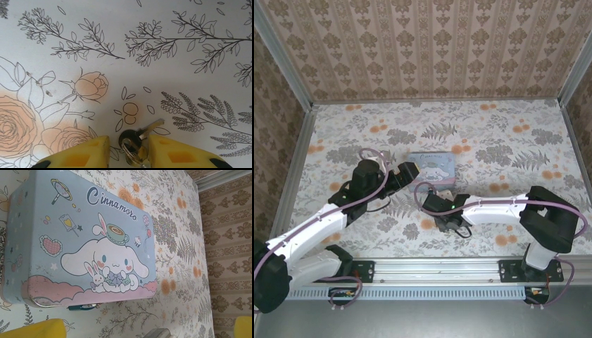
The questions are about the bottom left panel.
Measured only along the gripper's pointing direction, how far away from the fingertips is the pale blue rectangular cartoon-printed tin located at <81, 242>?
roughly 3.6in
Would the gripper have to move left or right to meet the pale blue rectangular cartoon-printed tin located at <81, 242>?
left
